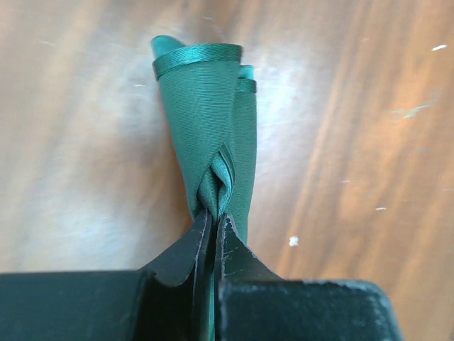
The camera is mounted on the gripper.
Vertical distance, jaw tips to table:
6.0 cm
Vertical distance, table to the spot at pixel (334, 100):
0.0 cm
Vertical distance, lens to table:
20.1 cm
